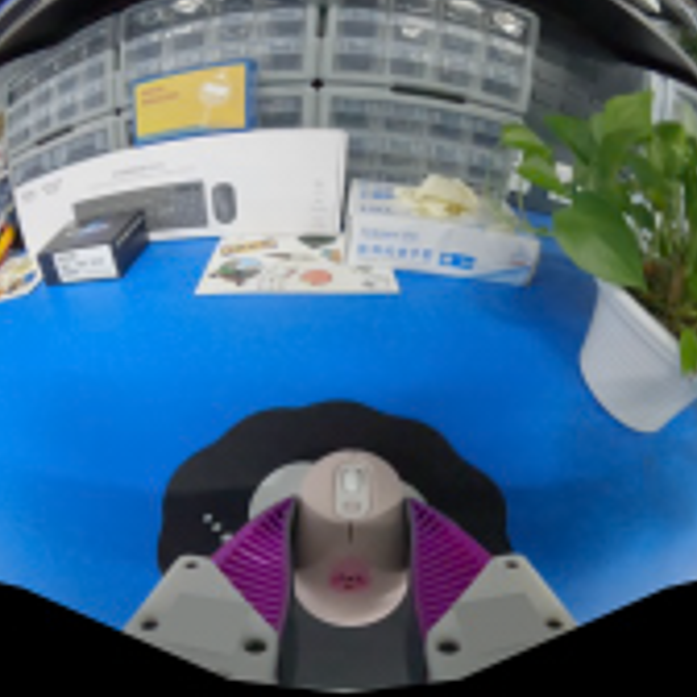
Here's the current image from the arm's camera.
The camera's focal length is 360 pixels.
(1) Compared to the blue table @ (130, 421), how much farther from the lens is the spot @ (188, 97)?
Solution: roughly 0.079 metres
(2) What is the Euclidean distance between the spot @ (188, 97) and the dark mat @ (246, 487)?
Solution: roughly 0.413 metres
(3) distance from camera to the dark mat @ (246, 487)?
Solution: roughly 0.204 metres
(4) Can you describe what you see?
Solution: My purple and grey gripper is around a pale pinkish computer mouse on a black mat, on a blue table with boxes, a sheet of stickers or printed pictures, a potted green plant and clear storage drawers behind.
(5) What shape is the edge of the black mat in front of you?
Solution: The black mat has a wavy, scalloped edge and a roughly round outline.
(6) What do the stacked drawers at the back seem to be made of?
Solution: Clear and grey plastic
